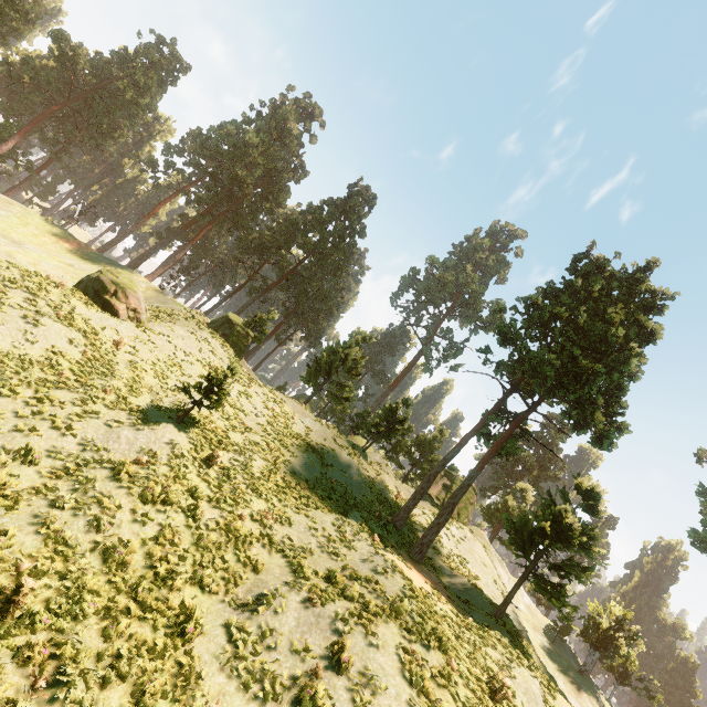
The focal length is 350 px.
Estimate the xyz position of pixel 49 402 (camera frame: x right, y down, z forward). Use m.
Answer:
(-11.37, 1.84, 13.21)

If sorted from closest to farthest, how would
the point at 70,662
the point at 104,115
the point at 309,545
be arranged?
the point at 70,662 → the point at 309,545 → the point at 104,115

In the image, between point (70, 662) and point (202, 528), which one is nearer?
point (70, 662)

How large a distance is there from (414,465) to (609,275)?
97.1 feet

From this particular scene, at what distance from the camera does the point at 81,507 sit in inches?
395

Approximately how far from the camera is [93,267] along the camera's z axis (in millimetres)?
40719

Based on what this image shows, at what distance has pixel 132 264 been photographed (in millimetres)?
51188

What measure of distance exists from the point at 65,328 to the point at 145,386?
4343mm

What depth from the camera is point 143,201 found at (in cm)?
7556

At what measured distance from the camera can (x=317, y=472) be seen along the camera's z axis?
68.9ft

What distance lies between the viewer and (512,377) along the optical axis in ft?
89.5

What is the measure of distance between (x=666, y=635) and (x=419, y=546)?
85.1 m

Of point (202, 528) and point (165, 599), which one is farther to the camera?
point (202, 528)

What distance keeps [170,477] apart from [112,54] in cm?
7051

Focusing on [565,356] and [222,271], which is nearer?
[565,356]

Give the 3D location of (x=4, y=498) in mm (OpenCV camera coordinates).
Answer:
(-9143, 3811, 9273)

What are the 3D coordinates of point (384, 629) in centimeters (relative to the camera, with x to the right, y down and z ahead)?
(95, 828, 1062)

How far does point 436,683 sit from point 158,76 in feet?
256

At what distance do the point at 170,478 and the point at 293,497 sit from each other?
19.3ft

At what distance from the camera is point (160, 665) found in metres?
7.31

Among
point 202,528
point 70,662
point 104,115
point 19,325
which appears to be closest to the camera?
point 70,662

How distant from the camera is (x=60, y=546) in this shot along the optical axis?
8758 millimetres

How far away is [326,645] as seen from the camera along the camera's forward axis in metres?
9.44
